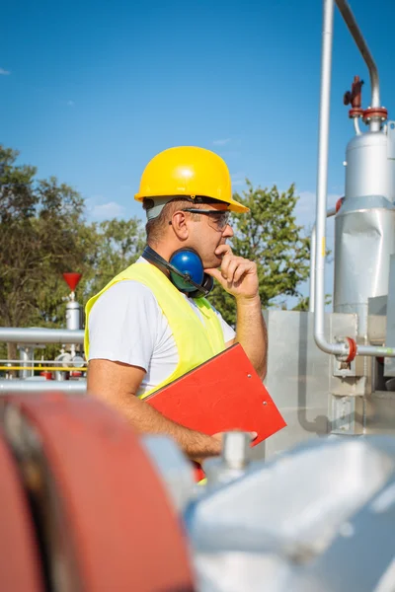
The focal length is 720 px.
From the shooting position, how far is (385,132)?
5.60m

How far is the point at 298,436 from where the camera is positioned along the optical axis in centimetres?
527

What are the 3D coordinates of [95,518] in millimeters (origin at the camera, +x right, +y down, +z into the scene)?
(-77, 167, 540)

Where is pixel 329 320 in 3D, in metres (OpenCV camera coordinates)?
(0.99, 0.18, 5.39)

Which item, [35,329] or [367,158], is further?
[367,158]

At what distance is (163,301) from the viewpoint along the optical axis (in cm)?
278

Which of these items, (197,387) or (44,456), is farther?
(197,387)

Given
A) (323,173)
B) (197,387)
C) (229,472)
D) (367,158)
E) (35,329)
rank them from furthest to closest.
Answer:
(367,158) > (323,173) > (35,329) > (197,387) > (229,472)

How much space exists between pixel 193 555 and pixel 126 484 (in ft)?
0.43

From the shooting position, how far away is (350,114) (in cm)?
603

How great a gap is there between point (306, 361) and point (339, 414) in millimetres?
495

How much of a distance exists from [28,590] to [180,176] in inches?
107

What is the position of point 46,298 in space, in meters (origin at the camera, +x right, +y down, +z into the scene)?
(-6.09, 0.10, 29.09)

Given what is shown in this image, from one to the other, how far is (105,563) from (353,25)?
5.35 m

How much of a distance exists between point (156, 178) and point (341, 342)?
6.77 ft

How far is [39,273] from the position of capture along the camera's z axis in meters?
28.6

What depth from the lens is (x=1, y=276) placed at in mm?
28203

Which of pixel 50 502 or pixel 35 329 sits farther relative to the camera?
pixel 35 329

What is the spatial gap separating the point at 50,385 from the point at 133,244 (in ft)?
140

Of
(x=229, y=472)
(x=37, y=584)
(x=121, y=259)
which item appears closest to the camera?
(x=37, y=584)

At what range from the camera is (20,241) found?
28.9 meters

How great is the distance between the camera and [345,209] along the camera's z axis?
221 inches

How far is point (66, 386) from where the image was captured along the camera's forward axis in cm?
353
